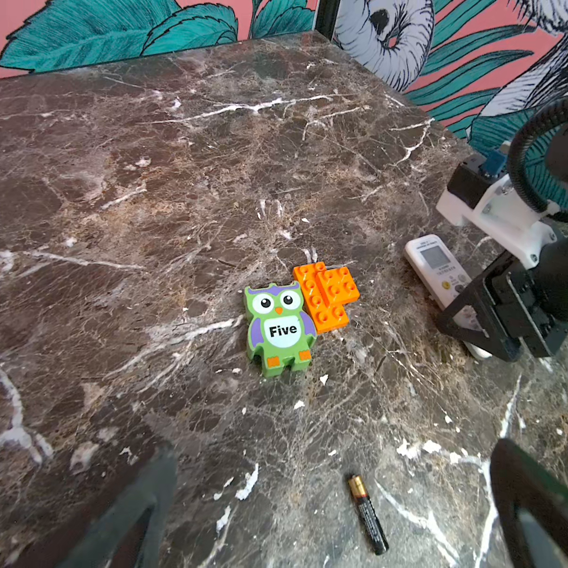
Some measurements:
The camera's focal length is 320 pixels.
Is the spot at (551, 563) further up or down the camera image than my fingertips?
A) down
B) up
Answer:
A)
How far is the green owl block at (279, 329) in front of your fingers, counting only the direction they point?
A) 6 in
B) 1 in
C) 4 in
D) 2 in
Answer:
A)
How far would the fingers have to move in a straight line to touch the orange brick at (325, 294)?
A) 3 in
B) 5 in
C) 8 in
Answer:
C)
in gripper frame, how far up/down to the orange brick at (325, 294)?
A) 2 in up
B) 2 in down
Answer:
B)
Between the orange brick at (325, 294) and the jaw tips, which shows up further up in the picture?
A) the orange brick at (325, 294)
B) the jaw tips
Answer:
A)
